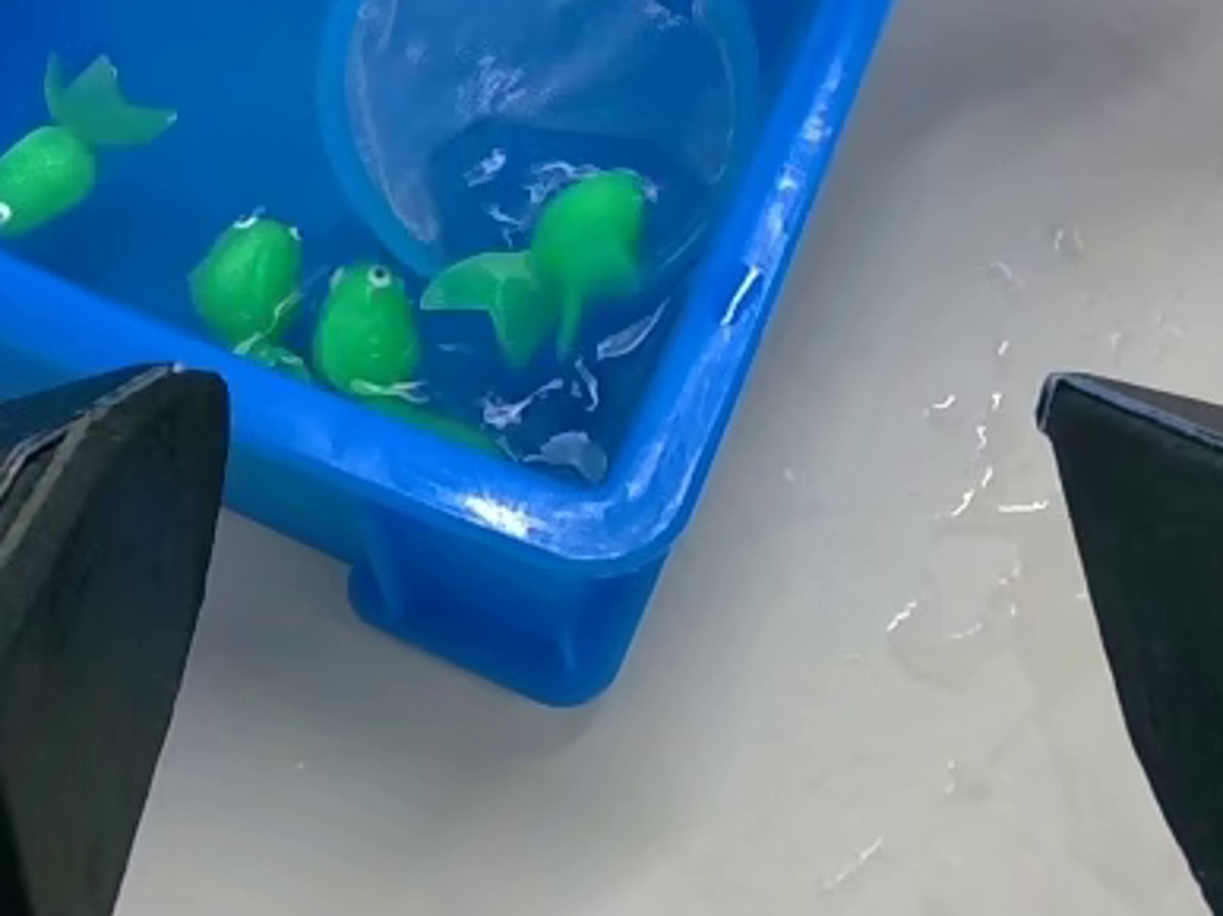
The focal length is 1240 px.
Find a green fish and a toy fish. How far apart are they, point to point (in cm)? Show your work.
Green fish: pixel (42, 175), depth ≈ 20.7 cm
Toy fish: pixel (244, 279), depth ≈ 20.1 cm
Gap across the image ≈ 4.0 cm
Depth gap = 20.7 - 20.1 = 0.6 cm
Straight-line distance = √(gap across the image² + depth gap²) = √(4.0² + 0.6²) = 4.0 cm
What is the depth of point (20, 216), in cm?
20.8
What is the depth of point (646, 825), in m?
0.19
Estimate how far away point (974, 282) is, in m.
0.25
